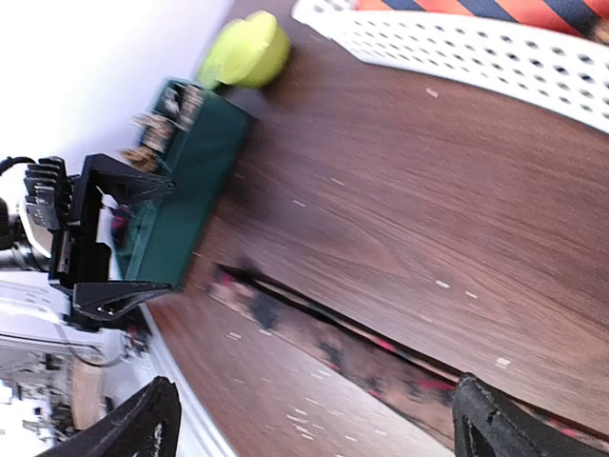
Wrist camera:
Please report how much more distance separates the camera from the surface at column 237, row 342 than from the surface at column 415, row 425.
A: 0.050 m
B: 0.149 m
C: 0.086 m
B: 0.149 m
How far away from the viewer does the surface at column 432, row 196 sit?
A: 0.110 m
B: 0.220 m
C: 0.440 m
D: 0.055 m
B: 0.220 m
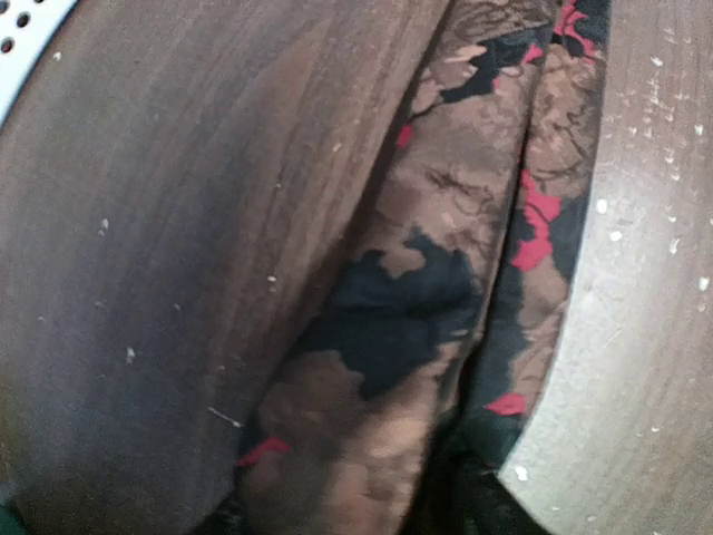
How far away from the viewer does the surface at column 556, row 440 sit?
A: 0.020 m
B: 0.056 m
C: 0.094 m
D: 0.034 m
C: 0.094 m
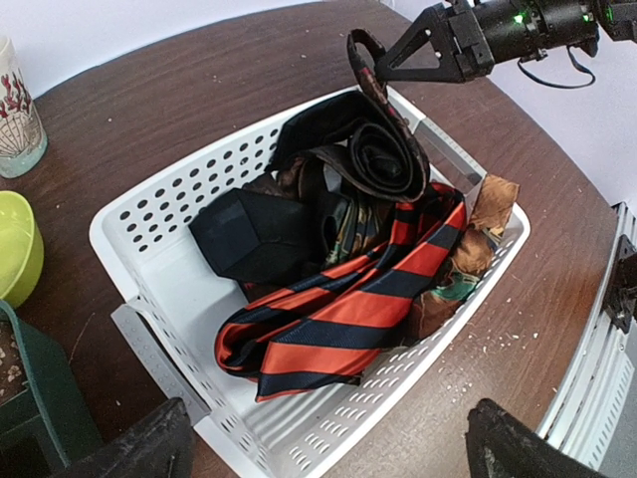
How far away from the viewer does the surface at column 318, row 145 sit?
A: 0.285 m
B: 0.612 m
A: 0.285 m
